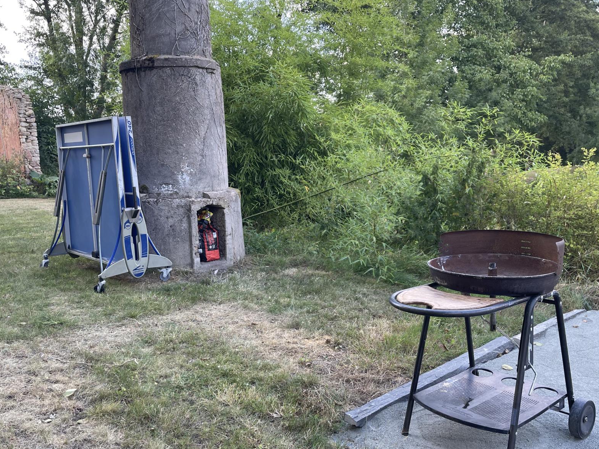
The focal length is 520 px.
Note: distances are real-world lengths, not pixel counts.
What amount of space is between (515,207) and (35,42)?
20832mm

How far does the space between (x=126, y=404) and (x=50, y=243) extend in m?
5.15

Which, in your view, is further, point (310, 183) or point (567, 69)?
point (567, 69)

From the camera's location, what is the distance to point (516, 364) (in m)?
3.38

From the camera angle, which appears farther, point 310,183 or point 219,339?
point 310,183

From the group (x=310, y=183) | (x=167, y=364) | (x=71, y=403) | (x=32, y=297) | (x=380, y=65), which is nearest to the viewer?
(x=71, y=403)

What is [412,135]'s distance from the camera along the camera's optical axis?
313 inches

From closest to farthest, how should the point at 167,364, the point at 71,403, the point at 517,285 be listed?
the point at 517,285 < the point at 71,403 < the point at 167,364

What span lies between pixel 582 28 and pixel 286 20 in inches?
887

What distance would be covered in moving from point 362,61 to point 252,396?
774cm

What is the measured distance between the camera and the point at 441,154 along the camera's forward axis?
6159mm

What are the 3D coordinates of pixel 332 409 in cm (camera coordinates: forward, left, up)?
(266, -17, -95)

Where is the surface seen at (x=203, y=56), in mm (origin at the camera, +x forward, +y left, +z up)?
(5424, 992, 1739)

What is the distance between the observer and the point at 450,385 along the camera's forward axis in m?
2.75

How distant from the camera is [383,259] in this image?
535 centimetres

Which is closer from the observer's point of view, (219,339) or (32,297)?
(219,339)

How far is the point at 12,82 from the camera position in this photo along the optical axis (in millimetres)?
20856

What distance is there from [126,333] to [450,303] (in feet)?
8.14

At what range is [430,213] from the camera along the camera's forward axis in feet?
18.1

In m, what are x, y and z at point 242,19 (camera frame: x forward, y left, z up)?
(7.43, 0.80, 2.91)

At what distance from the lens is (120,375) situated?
9.88ft

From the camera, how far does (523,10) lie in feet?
78.7

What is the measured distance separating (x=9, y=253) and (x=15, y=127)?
471 inches
